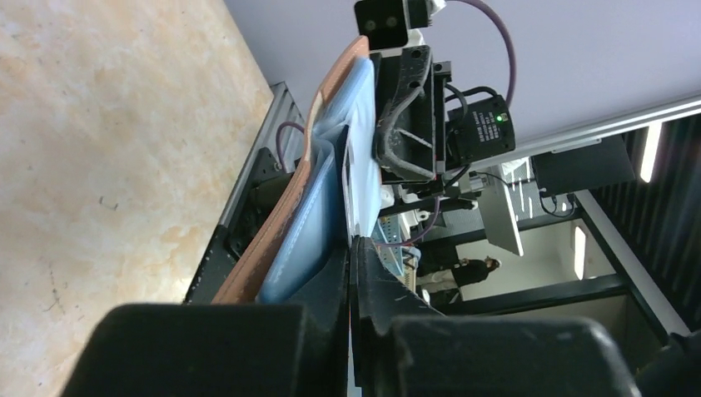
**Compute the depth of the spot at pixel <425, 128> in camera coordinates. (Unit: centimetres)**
roughly 26.4 centimetres

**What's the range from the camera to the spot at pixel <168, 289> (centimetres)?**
roughly 31.4 centimetres

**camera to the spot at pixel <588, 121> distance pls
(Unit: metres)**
roughly 0.728 metres

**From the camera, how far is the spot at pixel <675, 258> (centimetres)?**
roughly 326.2 centimetres

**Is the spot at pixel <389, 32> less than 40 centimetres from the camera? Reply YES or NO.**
YES

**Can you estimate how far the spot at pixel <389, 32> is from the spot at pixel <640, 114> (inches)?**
roughly 26.9 inches

